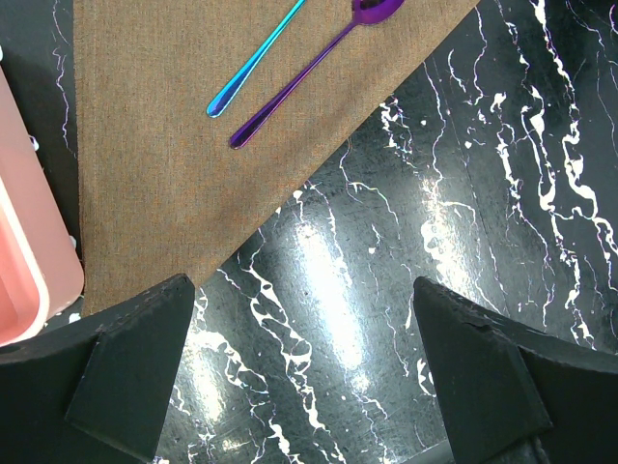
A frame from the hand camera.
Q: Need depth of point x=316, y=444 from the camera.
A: It's about 33.0 cm away.
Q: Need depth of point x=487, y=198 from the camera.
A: It's about 35.7 cm away.
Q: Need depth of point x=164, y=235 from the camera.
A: It's about 29.8 cm away.
